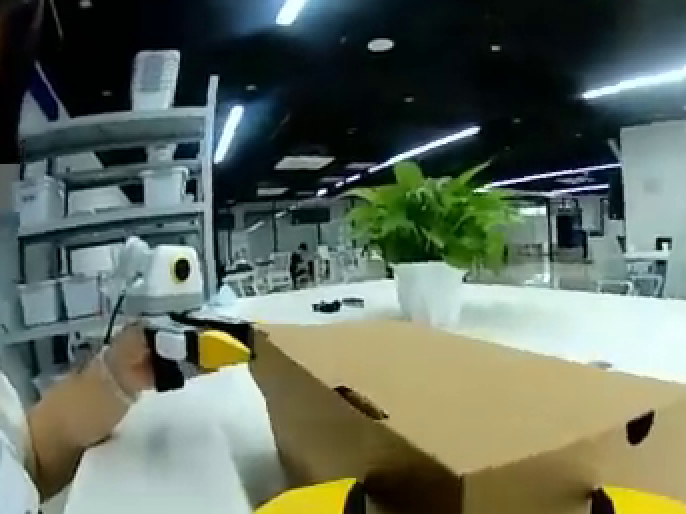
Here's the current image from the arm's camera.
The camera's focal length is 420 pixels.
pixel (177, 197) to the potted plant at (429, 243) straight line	213 centimeters
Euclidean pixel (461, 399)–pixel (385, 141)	575 centimeters
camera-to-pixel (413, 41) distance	315 centimeters
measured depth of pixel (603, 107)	394 centimeters
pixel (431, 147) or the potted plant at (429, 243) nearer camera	The potted plant at (429, 243)
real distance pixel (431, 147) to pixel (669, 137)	320 centimeters
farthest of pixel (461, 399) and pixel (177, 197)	Pixel (177, 197)
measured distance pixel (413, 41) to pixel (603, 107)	249 centimeters
